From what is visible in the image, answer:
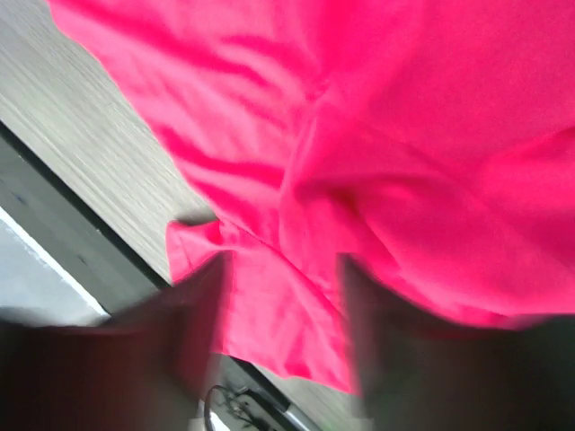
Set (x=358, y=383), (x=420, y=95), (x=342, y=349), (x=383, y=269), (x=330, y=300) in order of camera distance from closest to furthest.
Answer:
(x=358, y=383), (x=342, y=349), (x=420, y=95), (x=383, y=269), (x=330, y=300)

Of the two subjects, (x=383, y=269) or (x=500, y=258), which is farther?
(x=383, y=269)

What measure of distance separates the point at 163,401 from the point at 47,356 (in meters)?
0.04

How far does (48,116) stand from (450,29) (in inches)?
12.46

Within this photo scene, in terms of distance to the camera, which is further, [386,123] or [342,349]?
[386,123]

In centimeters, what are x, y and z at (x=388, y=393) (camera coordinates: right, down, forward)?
(1.9, 3.3, 6.5)

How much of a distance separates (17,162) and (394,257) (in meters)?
0.38

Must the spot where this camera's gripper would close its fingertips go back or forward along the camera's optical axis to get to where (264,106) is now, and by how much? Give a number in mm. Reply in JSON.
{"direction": "forward", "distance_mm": 53}

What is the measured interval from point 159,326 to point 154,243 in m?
0.27

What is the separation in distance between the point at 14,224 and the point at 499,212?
49.0cm

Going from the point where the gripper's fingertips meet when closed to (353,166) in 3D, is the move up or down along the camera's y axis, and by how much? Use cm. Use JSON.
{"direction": "up", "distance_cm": 4.0}

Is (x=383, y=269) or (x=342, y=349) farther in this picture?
(x=383, y=269)

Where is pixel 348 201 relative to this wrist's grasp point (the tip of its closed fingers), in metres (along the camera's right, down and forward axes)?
(0.032, -0.025, 0.024)

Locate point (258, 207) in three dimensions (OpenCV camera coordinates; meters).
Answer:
(-0.020, -0.005, 0.236)

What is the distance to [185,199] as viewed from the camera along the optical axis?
27.3cm

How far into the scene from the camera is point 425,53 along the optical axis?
0.427 ft

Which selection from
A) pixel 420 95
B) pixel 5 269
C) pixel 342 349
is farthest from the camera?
pixel 5 269

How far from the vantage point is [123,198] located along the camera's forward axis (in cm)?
30.7

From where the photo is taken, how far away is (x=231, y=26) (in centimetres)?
19.0

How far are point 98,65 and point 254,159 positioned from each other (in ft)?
0.45

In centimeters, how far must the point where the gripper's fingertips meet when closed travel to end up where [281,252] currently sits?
9.6

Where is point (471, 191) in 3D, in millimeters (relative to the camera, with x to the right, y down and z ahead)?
(75, -10, 143)

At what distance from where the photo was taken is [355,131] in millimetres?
154

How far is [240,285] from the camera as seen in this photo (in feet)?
0.92

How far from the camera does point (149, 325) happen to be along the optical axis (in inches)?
2.65

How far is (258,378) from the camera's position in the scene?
1.133ft

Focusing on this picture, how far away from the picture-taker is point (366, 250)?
0.18 meters
